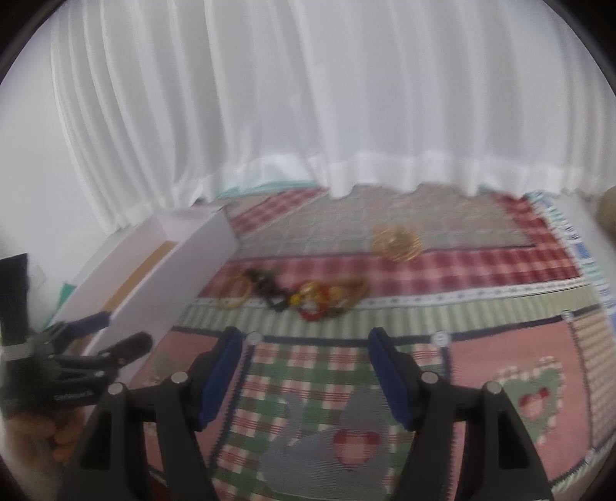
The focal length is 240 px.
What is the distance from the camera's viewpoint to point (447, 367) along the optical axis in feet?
0.688

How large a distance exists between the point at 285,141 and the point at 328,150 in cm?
17.7

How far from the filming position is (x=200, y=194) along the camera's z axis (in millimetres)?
715

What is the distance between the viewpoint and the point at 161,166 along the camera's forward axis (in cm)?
66.4

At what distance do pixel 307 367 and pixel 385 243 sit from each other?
0.241 m

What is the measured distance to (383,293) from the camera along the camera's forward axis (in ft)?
1.030

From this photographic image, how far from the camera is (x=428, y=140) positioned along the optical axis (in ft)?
1.423

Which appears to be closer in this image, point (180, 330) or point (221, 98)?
point (180, 330)

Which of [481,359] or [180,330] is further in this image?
[180,330]

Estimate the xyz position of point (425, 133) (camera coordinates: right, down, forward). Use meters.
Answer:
(0.275, -0.300, 0.421)

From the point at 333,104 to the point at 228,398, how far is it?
0.553 m

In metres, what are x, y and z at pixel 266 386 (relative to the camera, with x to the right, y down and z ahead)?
(-0.044, 0.141, 0.250)

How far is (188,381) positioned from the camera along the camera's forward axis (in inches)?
2.80

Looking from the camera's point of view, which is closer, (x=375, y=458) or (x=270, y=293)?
(x=375, y=458)

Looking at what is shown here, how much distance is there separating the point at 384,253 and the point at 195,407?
35.4cm

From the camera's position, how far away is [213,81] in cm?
45.8

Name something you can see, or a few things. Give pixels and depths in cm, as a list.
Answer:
- grey cat [308, 443]: 19.0 cm

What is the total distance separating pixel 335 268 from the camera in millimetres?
371
